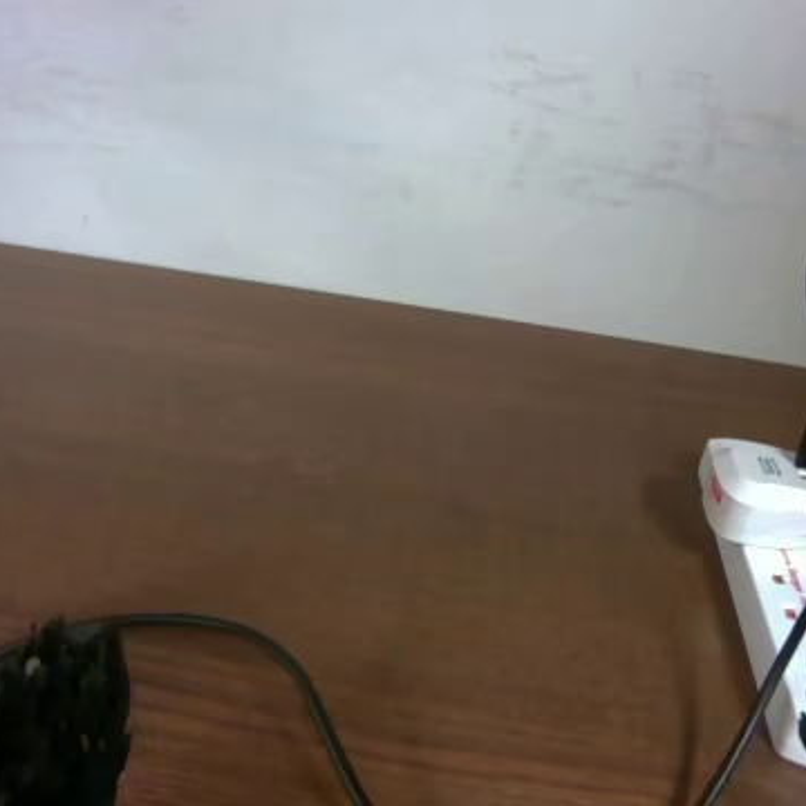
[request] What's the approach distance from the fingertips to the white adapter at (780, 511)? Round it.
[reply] 0.22m
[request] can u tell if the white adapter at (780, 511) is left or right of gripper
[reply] Right
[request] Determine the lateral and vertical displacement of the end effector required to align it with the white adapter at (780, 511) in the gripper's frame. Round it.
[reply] Right: 0.14m and down: 0.12m
